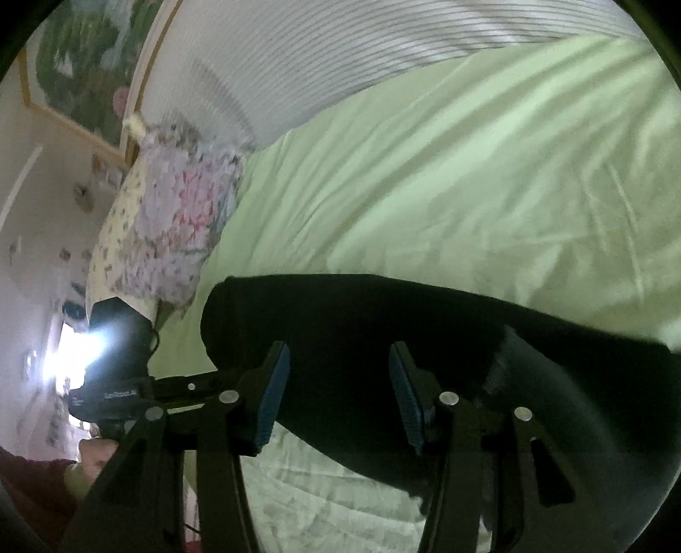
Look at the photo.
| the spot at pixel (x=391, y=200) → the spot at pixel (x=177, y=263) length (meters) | 0.457 |
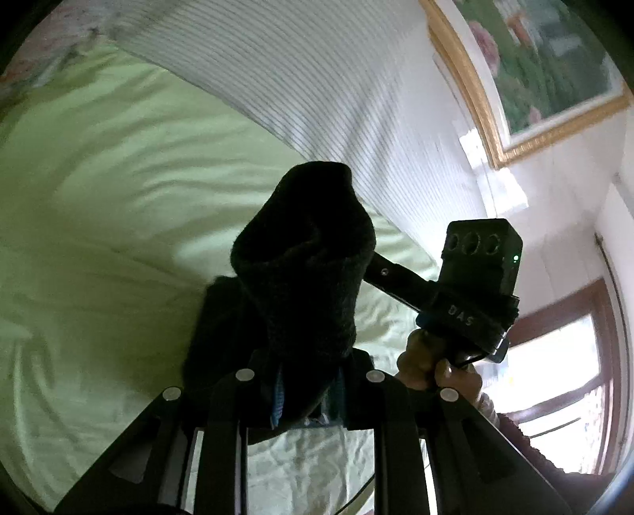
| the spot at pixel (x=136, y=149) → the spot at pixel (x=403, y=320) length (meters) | 0.664 |
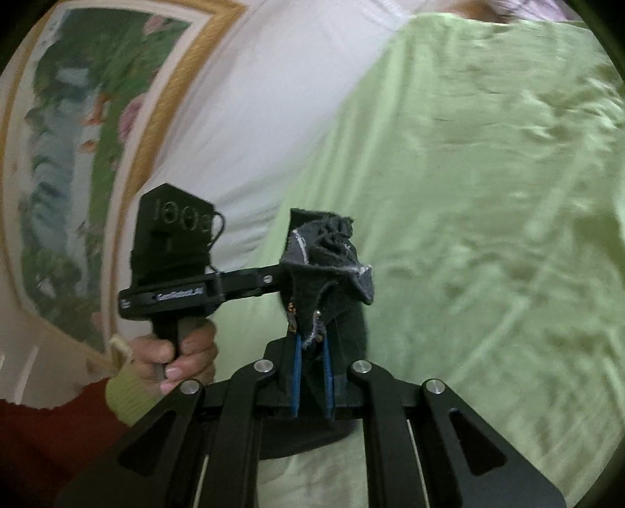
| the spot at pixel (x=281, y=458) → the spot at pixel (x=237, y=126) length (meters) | 0.682 |
